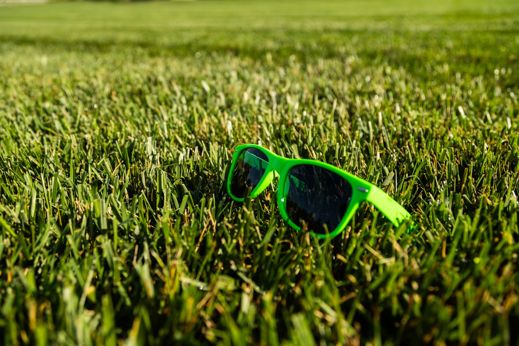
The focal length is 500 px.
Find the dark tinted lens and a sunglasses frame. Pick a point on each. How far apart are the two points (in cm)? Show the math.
Dark tinted lens: at (316, 197), depth ≈ 43.9 cm
Sunglasses frame: at (356, 183), depth ≈ 40.7 cm
Difference across the image ≈ 3.2 cm
Depth difference = 43.9 - 40.7 = 3.2 cm
Total distance = √(difference across the image² + depth difference²) = √(3.2² + 3.2²) = 4.5 cm
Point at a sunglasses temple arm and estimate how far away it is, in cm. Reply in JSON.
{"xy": [389, 207], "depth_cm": 40.8}
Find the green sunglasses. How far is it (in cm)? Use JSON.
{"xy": [308, 190], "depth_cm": 44.7}
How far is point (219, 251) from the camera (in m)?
0.405
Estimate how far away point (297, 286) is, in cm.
37.1
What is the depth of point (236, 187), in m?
0.497
